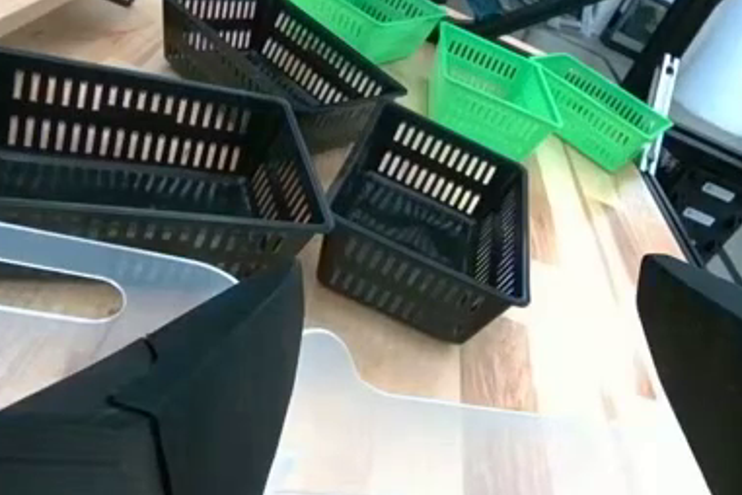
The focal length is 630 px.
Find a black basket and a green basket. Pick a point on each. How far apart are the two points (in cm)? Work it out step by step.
Black basket: at (443, 227), depth ~ 43.6 cm
Green basket: at (491, 100), depth ~ 53.0 cm
Offset across the image ~ 10.8 cm
Depth offset = 53.0 - 43.6 = 9.4 cm
Straight-line distance = sqrt(offset across the image**2 + depth offset**2) = sqrt(10.8**2 + 9.4**2) = 14.3 cm
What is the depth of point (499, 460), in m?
0.294
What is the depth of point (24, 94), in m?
0.310
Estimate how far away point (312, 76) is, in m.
0.503
